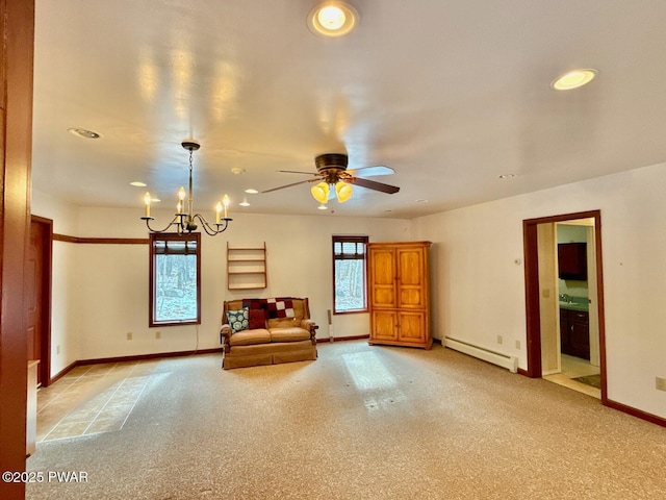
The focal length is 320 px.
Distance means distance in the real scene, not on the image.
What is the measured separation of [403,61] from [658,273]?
3.37 metres

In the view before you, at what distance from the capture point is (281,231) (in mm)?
6090

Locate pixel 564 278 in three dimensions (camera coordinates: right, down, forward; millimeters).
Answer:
(3896, 481, 5449)

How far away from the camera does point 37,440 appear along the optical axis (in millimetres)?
2850

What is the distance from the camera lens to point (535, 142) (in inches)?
96.7

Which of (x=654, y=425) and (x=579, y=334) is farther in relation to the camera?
(x=579, y=334)

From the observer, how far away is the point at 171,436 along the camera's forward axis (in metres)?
2.91

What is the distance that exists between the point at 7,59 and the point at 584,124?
2.79 m

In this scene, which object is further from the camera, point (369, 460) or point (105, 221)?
point (105, 221)

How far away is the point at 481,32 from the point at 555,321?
4578 millimetres

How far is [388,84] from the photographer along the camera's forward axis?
5.36 feet

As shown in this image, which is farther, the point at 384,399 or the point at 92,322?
the point at 92,322

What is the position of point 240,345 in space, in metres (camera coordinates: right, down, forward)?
(-1.36, 1.41, 4.80)

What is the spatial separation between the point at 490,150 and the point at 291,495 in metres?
2.94

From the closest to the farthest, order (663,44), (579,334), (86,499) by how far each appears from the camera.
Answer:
1. (663,44)
2. (86,499)
3. (579,334)

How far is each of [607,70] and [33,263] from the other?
5665 mm

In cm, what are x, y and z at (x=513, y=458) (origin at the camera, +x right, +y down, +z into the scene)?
(140, 162, 252)

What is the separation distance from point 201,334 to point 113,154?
371 centimetres

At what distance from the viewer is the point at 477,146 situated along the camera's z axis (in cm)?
253

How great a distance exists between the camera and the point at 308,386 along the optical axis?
158 inches

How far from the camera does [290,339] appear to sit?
503 centimetres

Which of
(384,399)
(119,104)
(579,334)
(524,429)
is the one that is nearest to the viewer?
(119,104)

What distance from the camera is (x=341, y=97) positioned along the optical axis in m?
1.75
